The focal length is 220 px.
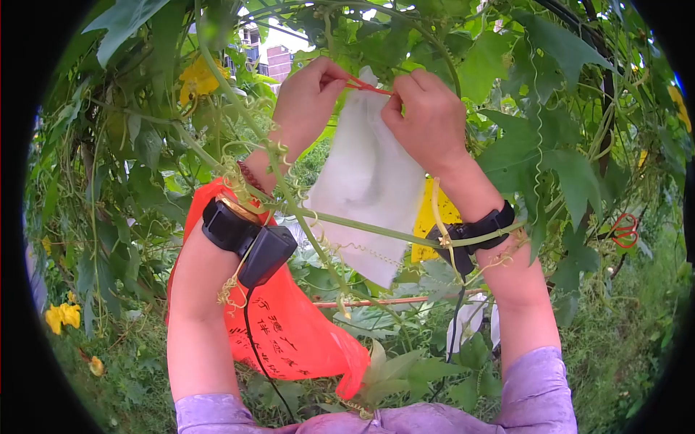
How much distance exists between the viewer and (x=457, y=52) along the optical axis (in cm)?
25.5

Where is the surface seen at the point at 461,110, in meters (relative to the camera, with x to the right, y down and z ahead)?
(0.096, -0.099, 0.186)

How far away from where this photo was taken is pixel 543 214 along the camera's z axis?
0.180 metres

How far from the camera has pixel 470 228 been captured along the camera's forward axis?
0.737ft

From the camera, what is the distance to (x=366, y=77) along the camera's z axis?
220 millimetres

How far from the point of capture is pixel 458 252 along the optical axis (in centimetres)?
22.8

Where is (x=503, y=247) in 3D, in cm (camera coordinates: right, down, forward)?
(15.1, 3.8, 20.3)

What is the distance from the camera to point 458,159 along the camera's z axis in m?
0.200

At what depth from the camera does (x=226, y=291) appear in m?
0.177

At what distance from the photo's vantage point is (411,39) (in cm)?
24.0

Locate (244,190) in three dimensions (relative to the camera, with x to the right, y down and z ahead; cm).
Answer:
(-8.3, -1.5, 14.0)

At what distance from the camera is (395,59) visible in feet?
0.798
